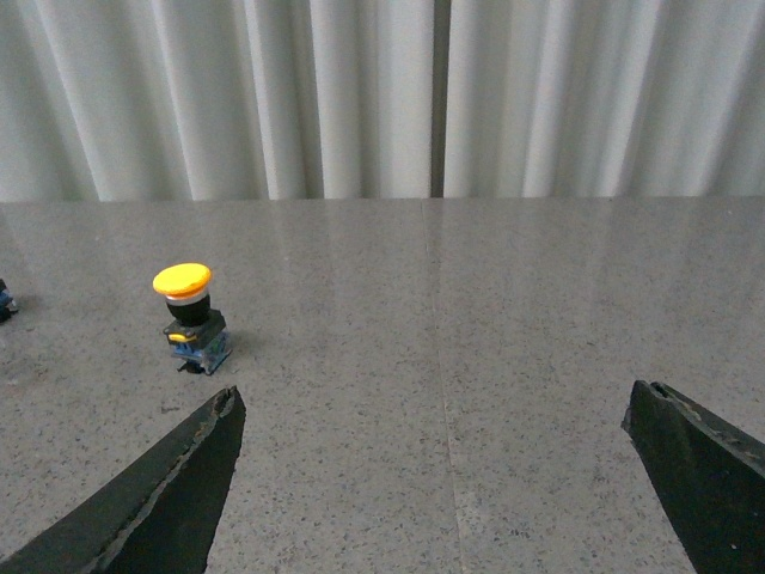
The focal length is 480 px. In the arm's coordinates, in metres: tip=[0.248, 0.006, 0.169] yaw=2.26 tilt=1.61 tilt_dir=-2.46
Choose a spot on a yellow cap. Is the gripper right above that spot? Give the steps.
Yellow cap: pixel (184, 280)
Going straight down, the gripper lands: below the image
Error right in the image ≈ -0.147 m
Error up in the image ≈ 0.215 m
Image right, in the arm's axes = (cos(yaw), sin(yaw)) = (cos(2.26), sin(2.26)) = (-0.636, 0.772)
Image up, in the arm's axes = (-sin(yaw), cos(yaw)) = (-0.772, -0.636)
Move = error right × image right + error up × image up = -0.147 × (-0.636, 0.772) + 0.215 × (-0.772, -0.636) = (-0.072, -0.250) m
New position = tip + move = (0.248, 0.006) + (-0.072, -0.250) = (0.176, -0.244) m
Distance to move = √((-0.072)² + (-0.250)²) = 0.260 m
Lined up (within 0.02 m)? 0.260 ≥ 0.02, so no
